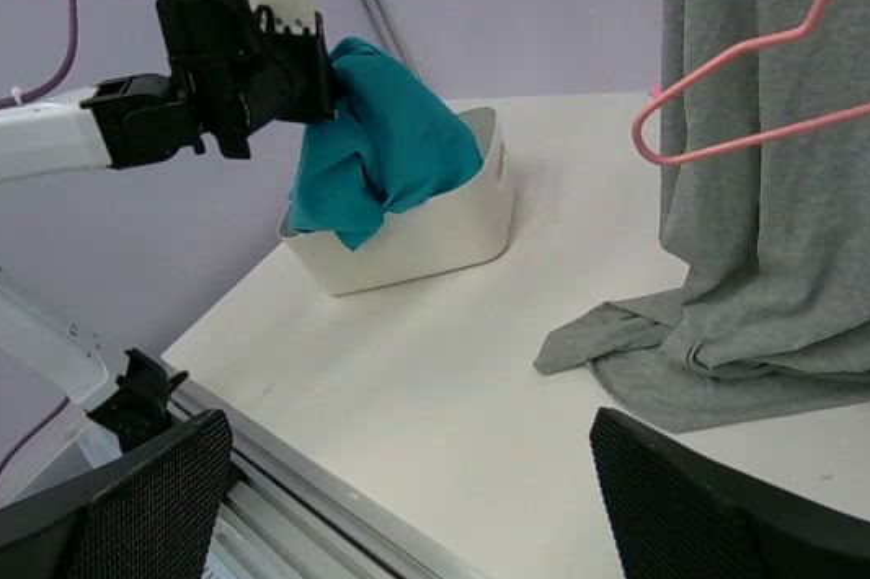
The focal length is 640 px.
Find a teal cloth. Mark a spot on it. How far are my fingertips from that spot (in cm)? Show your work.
Where the fingertips would meet: pixel (405, 421), depth ≈ 14.9 cm
Teal cloth: pixel (394, 150), depth ≈ 69.1 cm
Ahead = object depth - fingertip depth = 69.1 - 14.9 = 54.2 cm
Right of the fingertips ≈ -1.8 cm
Down from the fingertips ≈ -22.2 cm
Total distance = √(ahead² + right² + down²) = √(54.2² + (-1.8)² + (-22.2)²) = 58.6 cm
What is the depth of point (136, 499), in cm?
10.1
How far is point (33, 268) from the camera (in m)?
0.878
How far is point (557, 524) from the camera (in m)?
0.510
